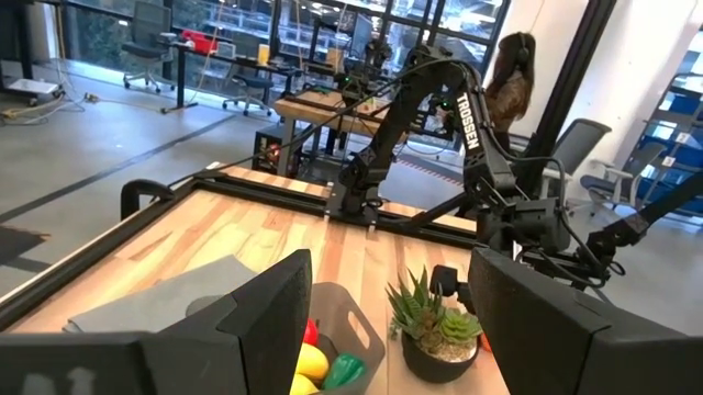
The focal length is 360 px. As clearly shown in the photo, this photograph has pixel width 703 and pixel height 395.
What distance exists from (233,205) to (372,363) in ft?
1.696

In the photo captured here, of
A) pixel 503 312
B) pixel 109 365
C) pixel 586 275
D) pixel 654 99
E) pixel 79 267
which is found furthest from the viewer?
pixel 654 99

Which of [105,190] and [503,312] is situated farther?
[105,190]

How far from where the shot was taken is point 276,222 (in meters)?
0.765

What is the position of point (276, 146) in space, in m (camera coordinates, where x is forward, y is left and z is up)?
(2.466, 0.545, 0.380)

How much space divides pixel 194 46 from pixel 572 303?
192.48 inches

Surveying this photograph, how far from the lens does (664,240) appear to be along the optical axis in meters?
4.148

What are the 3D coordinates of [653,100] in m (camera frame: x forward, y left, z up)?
(3.771, -3.194, 1.082)

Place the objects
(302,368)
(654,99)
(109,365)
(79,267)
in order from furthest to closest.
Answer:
(654,99) → (79,267) → (302,368) → (109,365)

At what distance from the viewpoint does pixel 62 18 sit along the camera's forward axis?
4264 mm

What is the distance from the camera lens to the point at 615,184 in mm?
3869

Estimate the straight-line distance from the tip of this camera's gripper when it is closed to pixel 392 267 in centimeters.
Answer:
60.8

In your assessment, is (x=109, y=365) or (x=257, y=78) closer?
(x=109, y=365)

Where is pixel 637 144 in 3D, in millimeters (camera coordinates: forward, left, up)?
(3943, -3167, 639)

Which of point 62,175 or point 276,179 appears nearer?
point 276,179

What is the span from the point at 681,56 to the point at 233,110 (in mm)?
5074

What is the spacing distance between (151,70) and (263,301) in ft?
17.808

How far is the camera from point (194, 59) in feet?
14.519

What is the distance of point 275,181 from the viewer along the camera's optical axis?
0.942 m

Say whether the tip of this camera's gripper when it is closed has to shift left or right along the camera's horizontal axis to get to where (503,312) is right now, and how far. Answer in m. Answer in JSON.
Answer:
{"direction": "right", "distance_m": 0.025}

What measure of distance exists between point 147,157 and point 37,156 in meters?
0.713

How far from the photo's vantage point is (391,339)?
1.706 ft

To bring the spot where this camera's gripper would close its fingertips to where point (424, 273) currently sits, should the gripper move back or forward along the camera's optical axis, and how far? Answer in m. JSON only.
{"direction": "forward", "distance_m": 0.369}

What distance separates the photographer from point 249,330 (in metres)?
0.062

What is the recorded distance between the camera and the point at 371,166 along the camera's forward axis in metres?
0.777

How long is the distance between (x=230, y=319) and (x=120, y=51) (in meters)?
5.598

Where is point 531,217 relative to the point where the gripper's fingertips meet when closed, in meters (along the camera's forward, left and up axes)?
(0.390, -0.238, -0.004)
